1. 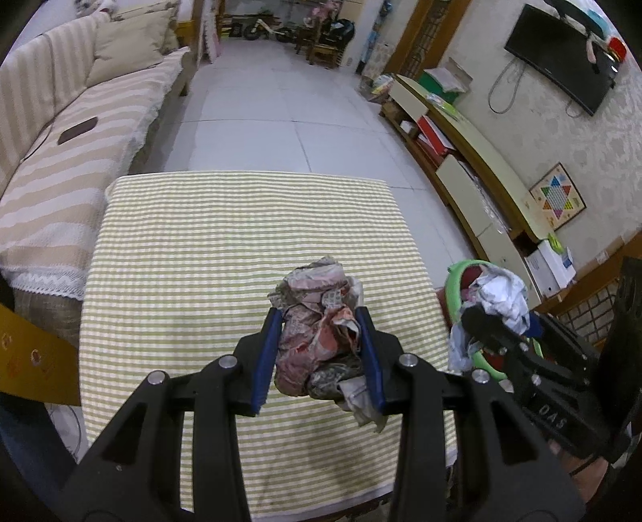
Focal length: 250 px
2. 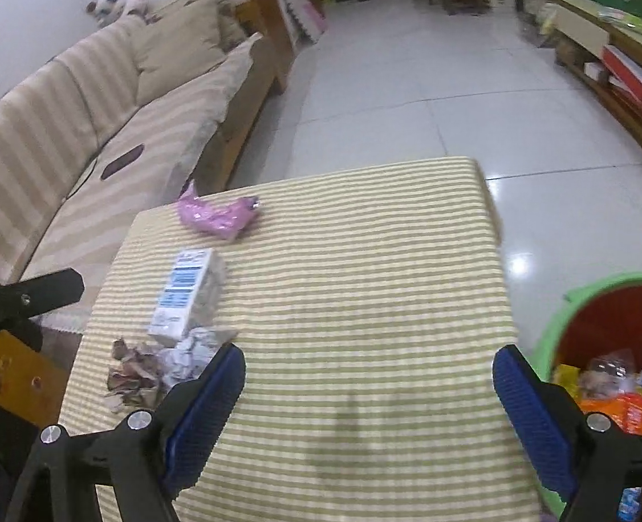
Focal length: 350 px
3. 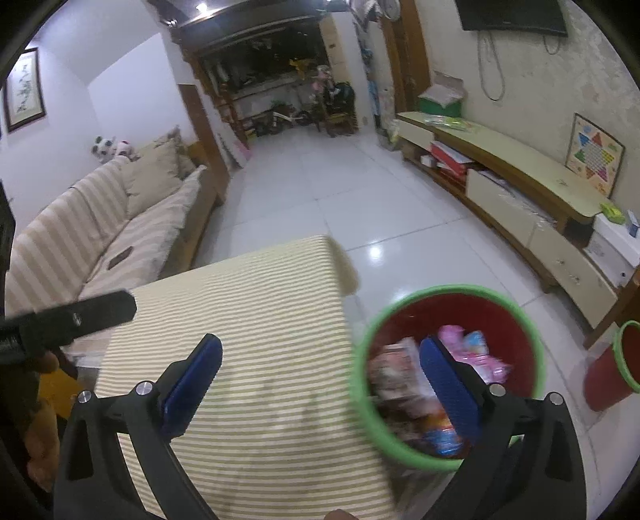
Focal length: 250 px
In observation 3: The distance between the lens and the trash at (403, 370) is 24.6 cm.
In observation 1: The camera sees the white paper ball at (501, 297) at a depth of 12.6 cm.
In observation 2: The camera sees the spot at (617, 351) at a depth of 26.6 cm.
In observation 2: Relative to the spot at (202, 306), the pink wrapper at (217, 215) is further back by 7.1 cm.
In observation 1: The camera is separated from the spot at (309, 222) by 38.1 cm.
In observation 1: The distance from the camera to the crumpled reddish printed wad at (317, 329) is 9.9 cm.
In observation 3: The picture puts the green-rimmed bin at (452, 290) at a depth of 30.9 cm.
